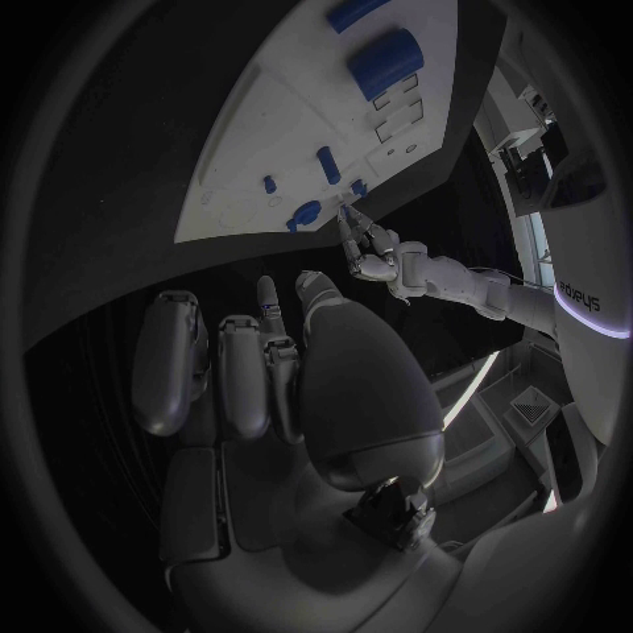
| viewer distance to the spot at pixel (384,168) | 294 mm. |
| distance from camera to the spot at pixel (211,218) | 214 mm. |
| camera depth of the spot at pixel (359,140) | 199 mm. |
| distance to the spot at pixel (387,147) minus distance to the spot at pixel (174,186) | 88 mm. |
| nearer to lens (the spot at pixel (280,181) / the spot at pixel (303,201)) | The spot at pixel (280,181). |
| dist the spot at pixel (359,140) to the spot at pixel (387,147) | 63 mm. |
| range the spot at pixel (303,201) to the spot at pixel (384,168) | 175 mm. |
